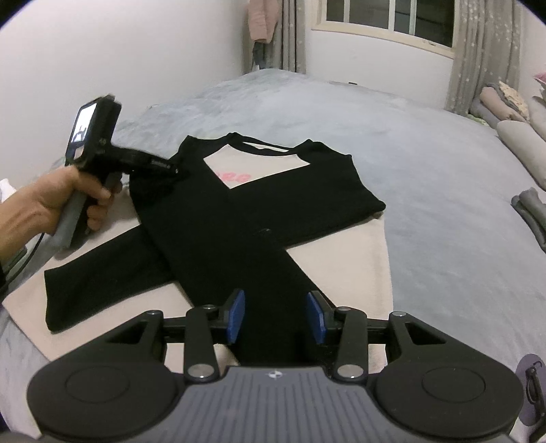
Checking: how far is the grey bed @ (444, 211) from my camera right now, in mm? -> 320 mm.
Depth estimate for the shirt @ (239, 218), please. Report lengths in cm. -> 27.8 cm.
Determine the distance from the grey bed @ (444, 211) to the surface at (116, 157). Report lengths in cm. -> 44.4 cm.
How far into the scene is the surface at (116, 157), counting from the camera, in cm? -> 24.1 cm.
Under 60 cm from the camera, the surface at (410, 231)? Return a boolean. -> True
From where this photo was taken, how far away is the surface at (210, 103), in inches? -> 29.0 in.
